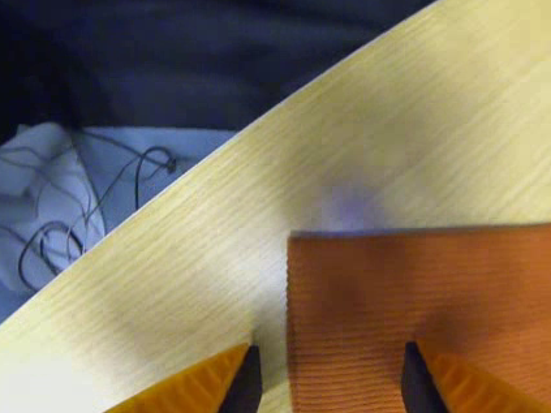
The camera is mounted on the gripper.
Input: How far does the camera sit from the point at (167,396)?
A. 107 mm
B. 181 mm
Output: A
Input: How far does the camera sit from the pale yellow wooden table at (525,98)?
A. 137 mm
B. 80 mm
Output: A
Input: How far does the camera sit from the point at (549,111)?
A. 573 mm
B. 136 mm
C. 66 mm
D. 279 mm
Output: B
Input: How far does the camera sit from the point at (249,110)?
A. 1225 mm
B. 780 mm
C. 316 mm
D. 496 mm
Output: B
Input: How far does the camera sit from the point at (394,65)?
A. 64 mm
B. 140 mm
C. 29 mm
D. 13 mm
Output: B
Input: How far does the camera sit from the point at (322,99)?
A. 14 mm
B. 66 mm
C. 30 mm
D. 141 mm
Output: D
